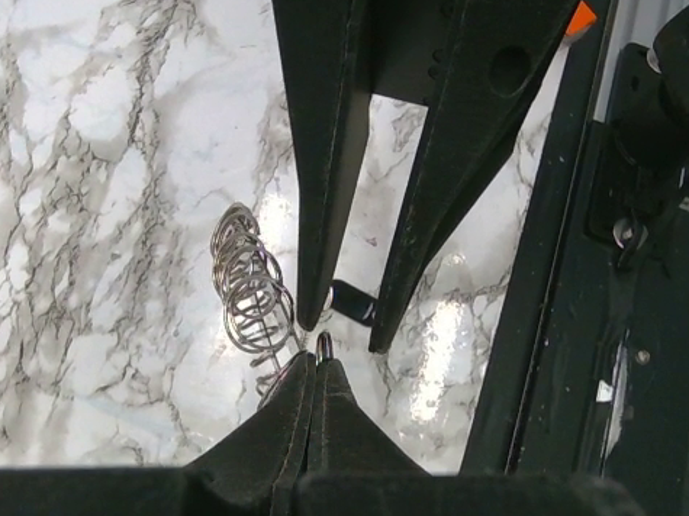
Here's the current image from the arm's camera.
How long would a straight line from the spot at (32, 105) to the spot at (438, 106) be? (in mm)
around 401 mm

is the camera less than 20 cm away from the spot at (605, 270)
no

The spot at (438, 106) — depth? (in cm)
around 12.4 cm

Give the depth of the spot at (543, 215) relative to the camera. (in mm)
around 463 mm

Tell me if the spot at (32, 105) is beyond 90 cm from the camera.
no

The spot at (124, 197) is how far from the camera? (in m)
around 0.411 m

